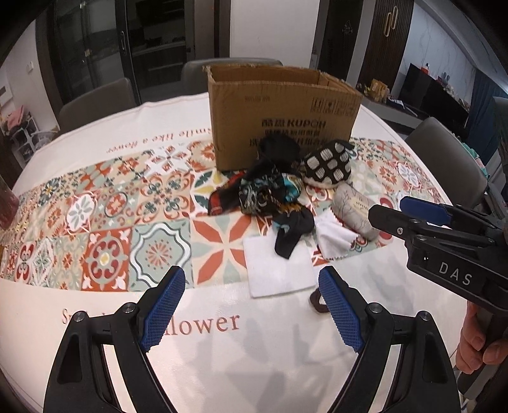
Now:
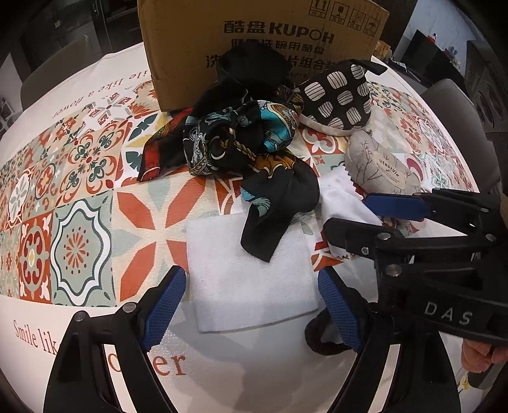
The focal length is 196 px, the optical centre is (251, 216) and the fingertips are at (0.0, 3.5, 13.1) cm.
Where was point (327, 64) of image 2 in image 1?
[321, 141]
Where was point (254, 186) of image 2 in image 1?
[280, 220]
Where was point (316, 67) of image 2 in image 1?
[314, 143]
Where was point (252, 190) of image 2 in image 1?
[280, 222]
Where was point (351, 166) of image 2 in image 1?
[335, 207]
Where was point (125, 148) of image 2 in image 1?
[193, 192]
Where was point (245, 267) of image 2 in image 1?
[276, 262]
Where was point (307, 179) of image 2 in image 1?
[308, 217]
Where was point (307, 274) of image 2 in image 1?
[309, 267]
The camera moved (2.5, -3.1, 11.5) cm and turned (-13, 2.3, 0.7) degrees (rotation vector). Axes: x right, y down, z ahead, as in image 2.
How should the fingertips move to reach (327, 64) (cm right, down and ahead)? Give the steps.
Same point in image 1: (321, 141)
Lens distortion: too large to triangulate
Depth ≈ 14.6 cm
Right of the camera ≈ 7.8 cm
Down from the camera ≈ -15.8 cm
From the fingertips = (right, down, depth) - fingertips = (7.8, -15.8, 14.6) - (0.0, 3.5, 13.1) = (7.8, -19.3, 1.5) cm
Would closing now pinch that exact spot? no
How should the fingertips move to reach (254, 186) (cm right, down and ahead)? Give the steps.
Same point in image 1: (280, 220)
Lens distortion: small
Corrected for the turn = (280, 220) rotated by (13, -2.3, -0.7) degrees = (272, 175)
Shift in x = 272 - 254 = 18 px
Pixels from centre = 272 - 251 = 21 px
Depth = (focal length × move right - pixels from centre × move ahead) / shift = (196 × 2.5 - 21 × 11.5) / 18 = (490 - 241.5) / 18 = 248.5 / 18 = 13.8 cm
Right of the camera = (x - centre x) × depth / focal length = (254 - 251) × 13.8 / 196 = 0.2 cm
Down from the camera = (y - centre y) × depth / focal length = (186 - 216) × 13.8 / 196 = -2.1 cm
From the fingertips = (right, down, depth) - fingertips = (0.2, -2.1, 13.8) - (0.0, 3.5, 13.1) = (0.2, -5.6, 0.7) cm
Would closing now pinch that exact spot? no
